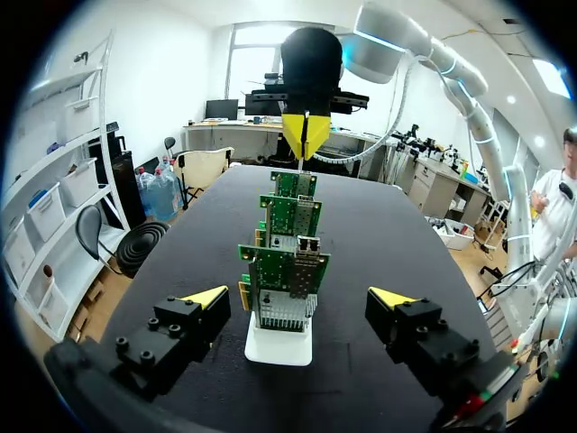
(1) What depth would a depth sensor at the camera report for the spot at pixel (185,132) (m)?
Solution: Roughly 2.285 m
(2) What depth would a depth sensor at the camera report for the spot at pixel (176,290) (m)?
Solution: Roughly 0.234 m
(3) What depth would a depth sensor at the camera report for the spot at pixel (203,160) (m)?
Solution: Roughly 1.230 m
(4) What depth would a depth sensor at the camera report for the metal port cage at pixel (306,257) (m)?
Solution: Roughly 0.121 m
